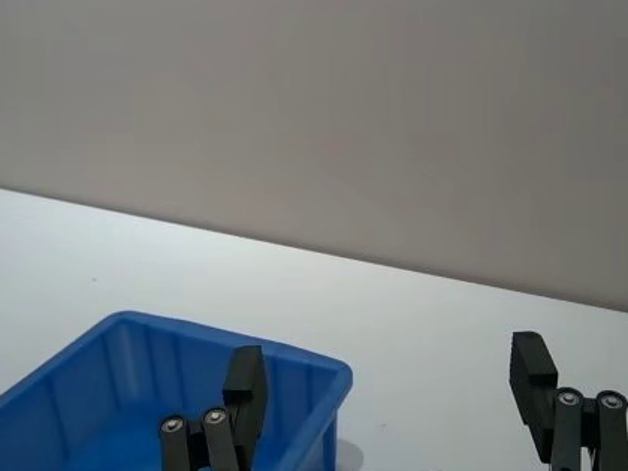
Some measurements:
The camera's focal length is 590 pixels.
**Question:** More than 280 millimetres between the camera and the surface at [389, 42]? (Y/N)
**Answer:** Y

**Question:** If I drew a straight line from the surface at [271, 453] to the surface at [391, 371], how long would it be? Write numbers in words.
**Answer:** One hundred twenty-one millimetres

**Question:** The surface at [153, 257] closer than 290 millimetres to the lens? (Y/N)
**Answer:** N

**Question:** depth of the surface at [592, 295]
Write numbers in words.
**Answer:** Five hundred forty-four millimetres

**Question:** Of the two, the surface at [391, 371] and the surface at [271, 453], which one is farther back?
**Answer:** The surface at [391, 371]

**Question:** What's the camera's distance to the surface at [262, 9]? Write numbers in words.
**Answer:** Five hundred eighty millimetres

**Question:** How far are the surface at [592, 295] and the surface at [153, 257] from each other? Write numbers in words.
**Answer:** Four hundred forty-nine millimetres

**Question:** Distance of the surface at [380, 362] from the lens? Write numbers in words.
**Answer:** Four hundred eighty millimetres

